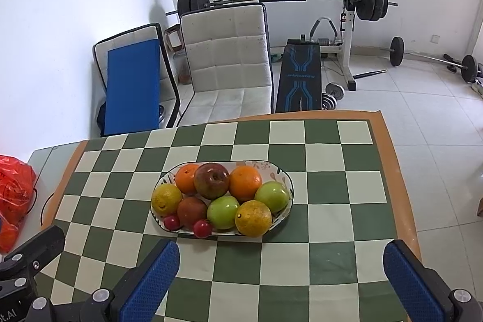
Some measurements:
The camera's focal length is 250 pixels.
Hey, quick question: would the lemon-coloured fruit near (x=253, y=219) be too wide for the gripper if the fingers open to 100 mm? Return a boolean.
false
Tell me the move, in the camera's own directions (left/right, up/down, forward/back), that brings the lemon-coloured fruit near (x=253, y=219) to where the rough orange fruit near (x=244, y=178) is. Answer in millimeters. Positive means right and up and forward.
-22, 58, 69
